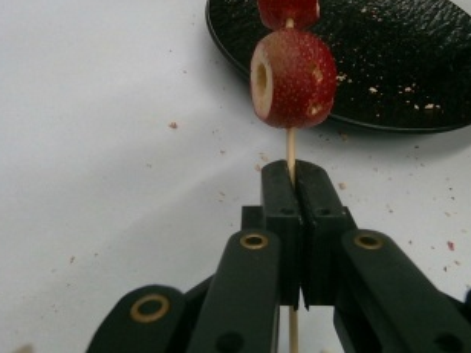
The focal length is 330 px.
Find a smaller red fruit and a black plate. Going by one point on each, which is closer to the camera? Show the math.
Smaller red fruit: at (292, 61), depth ≈ 8.0 cm
Black plate: at (422, 69), depth ≈ 22.9 cm
Compare the depths: 8.0 < 22.9
Closer to the camera: smaller red fruit
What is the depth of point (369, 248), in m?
0.07
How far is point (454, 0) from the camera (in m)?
0.33
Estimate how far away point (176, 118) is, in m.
0.19
